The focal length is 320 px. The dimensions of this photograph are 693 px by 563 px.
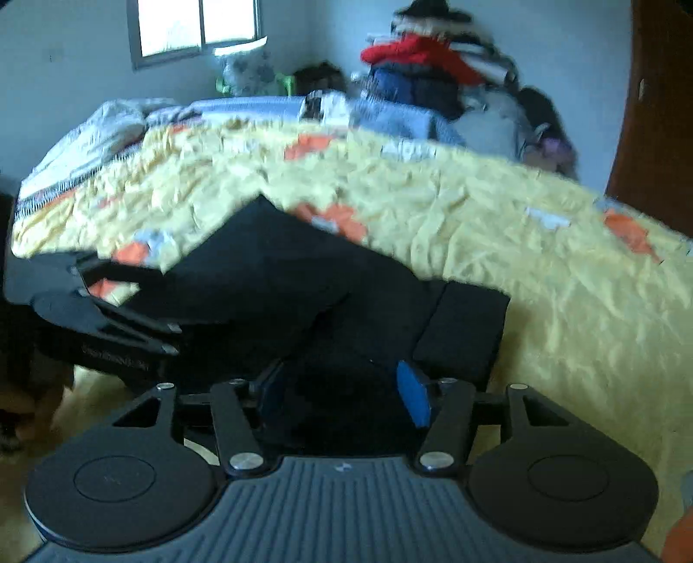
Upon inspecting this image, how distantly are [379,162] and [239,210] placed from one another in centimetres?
27.1

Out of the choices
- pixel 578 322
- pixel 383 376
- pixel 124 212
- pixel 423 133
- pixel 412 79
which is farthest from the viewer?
pixel 412 79

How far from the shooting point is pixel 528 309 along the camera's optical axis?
232mm

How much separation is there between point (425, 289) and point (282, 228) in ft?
0.465

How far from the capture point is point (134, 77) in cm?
141.2

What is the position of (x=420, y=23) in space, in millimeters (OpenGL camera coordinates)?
(450, 1583, -1382)

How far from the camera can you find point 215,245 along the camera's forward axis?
0.909ft

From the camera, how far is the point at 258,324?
204 mm

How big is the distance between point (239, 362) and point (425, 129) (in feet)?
2.825

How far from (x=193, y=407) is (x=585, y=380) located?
23.3 cm

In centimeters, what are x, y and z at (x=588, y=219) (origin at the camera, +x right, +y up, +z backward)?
(33.5, 9.9, -34.4)

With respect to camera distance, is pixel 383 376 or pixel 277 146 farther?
pixel 277 146

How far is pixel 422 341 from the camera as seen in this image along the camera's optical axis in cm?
17.7

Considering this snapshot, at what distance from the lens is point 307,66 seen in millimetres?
2330

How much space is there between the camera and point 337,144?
1.872 ft

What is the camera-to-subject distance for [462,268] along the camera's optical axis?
277 mm

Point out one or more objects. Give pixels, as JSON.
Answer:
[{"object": "bright window", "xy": [194, 26]}]

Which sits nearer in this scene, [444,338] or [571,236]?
[444,338]
